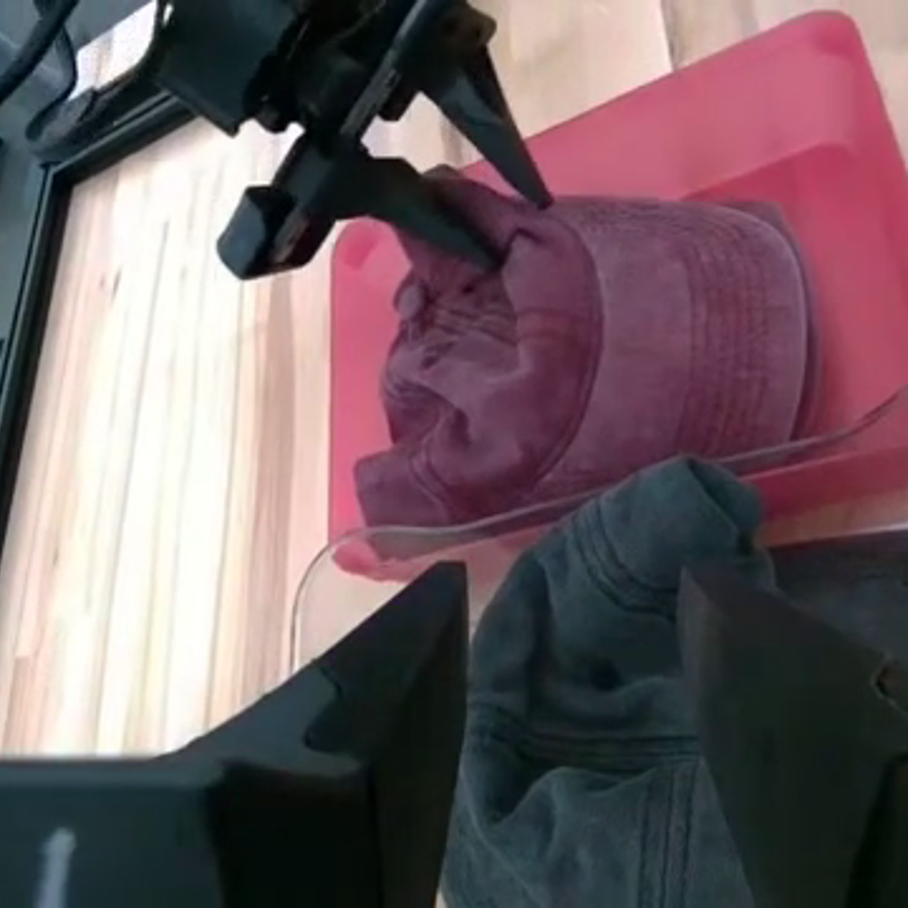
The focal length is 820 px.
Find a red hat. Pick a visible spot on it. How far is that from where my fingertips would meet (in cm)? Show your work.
Where the fingertips would meet: at (579, 605), depth: about 11.0 cm
Red hat: at (649, 331), depth: about 30.7 cm
Forward = object depth - fingertip depth = 30.7 - 11.0 = 19.7 cm
Right of the fingertips: about 4.5 cm
Down from the fingertips: about -6.8 cm
Total distance = sqrt(forward^2 + right^2 + down^2) = sqrt(19.7^2 + 4.5^2 + (-6.8)^2) = 21.3 cm
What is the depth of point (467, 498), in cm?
31.9
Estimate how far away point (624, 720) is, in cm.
23.4
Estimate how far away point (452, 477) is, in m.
0.320
